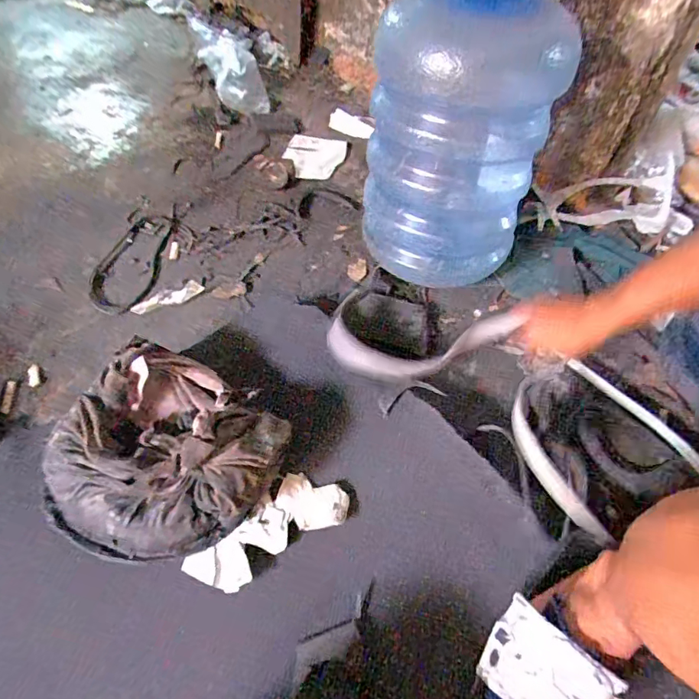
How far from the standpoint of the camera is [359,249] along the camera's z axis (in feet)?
2.804

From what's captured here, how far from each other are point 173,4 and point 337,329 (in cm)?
147.8

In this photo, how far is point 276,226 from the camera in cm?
86.7

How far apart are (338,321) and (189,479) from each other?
306mm

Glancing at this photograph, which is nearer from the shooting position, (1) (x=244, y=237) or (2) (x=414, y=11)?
(2) (x=414, y=11)

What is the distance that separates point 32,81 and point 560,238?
4.346 feet

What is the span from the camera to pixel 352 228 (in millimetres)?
890

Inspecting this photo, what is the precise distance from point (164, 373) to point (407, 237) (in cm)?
39.6

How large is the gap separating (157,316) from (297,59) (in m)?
0.958

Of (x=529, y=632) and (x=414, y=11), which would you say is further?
(x=414, y=11)

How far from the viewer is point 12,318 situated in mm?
704

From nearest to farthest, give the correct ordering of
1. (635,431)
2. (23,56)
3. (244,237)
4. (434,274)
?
1. (635,431)
2. (434,274)
3. (244,237)
4. (23,56)

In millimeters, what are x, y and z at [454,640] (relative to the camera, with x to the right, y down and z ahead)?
(104, 289, 462)

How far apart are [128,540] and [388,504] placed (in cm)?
27.9

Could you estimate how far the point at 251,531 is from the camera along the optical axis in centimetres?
49.5

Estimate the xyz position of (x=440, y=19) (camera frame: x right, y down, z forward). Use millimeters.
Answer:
(110, -400, 563)

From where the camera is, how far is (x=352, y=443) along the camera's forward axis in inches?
22.59

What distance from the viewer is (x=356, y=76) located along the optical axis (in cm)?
124.2

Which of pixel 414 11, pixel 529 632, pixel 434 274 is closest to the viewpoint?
pixel 529 632

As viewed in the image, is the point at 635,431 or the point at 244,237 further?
the point at 244,237

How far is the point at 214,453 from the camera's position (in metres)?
0.476

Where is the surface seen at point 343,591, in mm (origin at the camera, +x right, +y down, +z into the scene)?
(-6, 253, 486)

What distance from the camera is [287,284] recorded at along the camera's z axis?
78.0 centimetres
